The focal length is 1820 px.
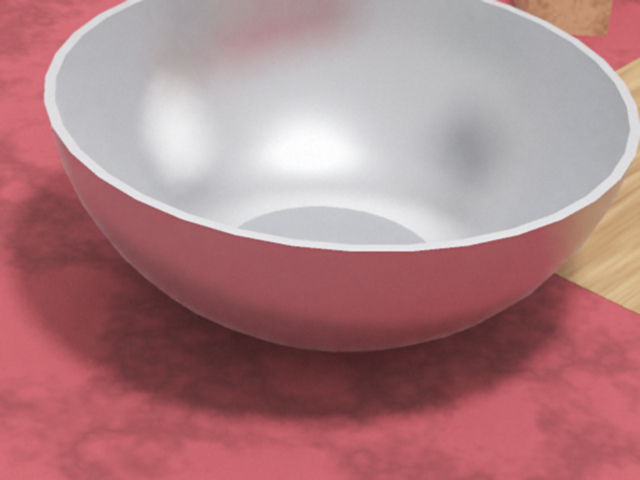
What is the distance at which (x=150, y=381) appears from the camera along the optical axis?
0.523 m

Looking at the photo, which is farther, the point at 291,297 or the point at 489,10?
the point at 489,10

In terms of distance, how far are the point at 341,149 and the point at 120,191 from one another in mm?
145

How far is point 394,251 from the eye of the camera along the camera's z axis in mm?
468

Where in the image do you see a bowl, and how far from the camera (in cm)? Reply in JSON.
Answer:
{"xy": [340, 158], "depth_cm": 61.5}

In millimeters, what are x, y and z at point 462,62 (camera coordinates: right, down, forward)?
(48, -59, 609)

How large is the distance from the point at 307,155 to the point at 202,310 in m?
0.118

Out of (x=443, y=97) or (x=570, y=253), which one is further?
(x=443, y=97)

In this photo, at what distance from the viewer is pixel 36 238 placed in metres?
0.583

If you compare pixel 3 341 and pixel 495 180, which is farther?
pixel 495 180

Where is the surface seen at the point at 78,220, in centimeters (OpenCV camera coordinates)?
(-7.9, -0.6, 59.4)

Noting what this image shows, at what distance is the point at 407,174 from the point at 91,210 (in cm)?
13.6

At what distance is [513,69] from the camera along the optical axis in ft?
1.964

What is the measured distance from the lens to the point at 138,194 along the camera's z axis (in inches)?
19.02

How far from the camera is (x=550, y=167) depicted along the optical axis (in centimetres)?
57.9

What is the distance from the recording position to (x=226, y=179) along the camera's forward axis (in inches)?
23.69

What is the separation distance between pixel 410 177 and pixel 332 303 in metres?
0.135

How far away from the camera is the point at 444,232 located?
59.1 cm
